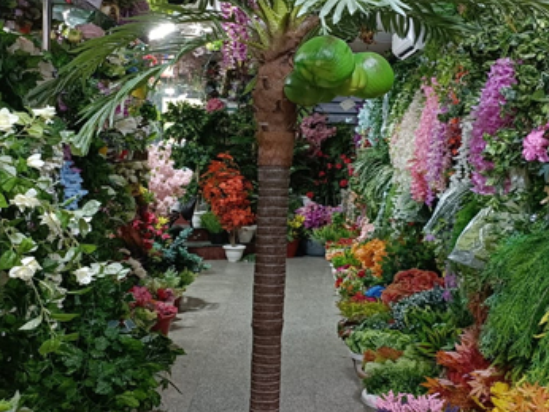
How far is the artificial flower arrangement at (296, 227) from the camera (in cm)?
953.9
